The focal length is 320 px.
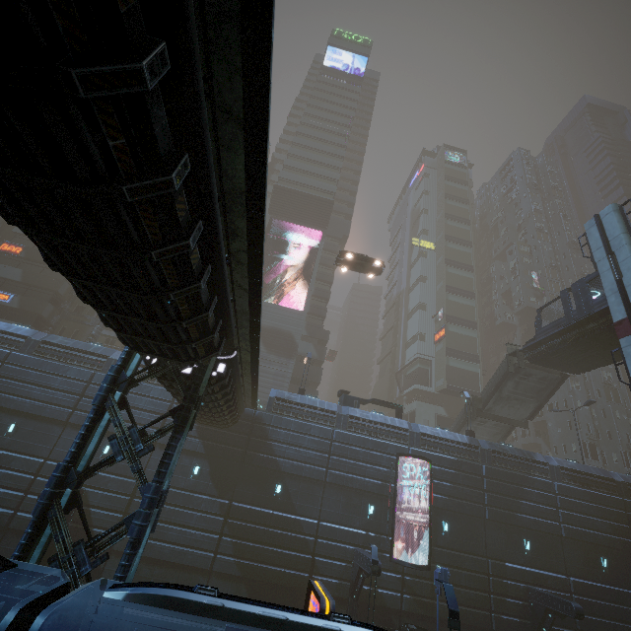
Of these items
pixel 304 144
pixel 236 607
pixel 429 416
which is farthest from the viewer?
pixel 304 144

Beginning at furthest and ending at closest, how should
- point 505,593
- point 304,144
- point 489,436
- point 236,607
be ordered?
1. point 304,144
2. point 489,436
3. point 505,593
4. point 236,607

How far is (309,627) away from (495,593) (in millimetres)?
22585

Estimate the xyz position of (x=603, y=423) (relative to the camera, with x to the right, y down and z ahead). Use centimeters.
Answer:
(4148, 1553, 4538)

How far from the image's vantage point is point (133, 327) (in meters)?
8.47

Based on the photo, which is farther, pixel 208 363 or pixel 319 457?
pixel 319 457

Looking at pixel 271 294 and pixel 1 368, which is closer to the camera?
pixel 1 368

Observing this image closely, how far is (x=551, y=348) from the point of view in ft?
79.2

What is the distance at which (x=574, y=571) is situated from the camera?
2236 cm

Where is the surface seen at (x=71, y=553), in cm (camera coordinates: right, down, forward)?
(-636, 621, 823)

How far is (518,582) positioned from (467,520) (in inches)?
181

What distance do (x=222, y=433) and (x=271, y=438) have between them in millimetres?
3508

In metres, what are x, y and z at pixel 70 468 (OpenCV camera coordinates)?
(-7.01, 4.39, 9.03)

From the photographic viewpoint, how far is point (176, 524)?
64.5 ft

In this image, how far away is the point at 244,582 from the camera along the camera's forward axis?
19.0 metres

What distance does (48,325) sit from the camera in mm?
35688

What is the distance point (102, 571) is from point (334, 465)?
590 inches

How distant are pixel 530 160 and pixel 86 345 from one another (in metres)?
91.5

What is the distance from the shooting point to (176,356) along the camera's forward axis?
32.7ft

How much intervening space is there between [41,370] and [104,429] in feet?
56.6

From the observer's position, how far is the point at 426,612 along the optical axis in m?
19.7

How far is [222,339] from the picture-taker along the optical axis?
407 inches
